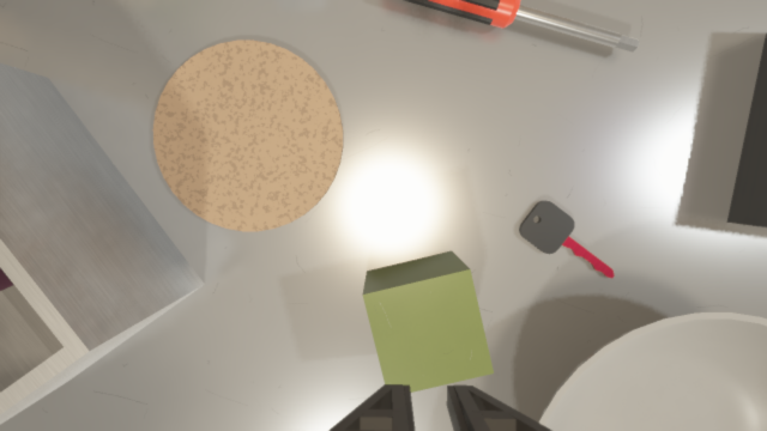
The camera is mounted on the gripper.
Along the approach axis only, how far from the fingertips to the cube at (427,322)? 8.3 centimetres
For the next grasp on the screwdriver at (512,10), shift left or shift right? right
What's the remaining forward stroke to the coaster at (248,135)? 12.4 centimetres
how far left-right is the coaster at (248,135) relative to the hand left 8.0 centimetres
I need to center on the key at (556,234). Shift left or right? right
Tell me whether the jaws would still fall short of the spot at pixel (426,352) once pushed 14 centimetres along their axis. no
